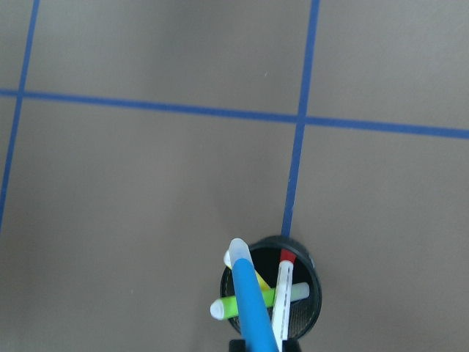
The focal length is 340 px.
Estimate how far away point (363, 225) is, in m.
0.38
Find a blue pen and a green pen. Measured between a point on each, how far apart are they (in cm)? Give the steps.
Blue pen: pixel (256, 329), depth ≈ 16.6 cm
Green pen: pixel (223, 308), depth ≈ 28.8 cm
Difference in the image plane ≈ 4.3 cm
Depth difference = 28.8 - 16.6 = 12.2 cm
Distance = √(difference in the image plane² + depth difference²) = √(4.3² + 12.2²) = 12.9 cm
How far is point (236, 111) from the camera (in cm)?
42.0
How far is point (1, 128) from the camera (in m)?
0.50
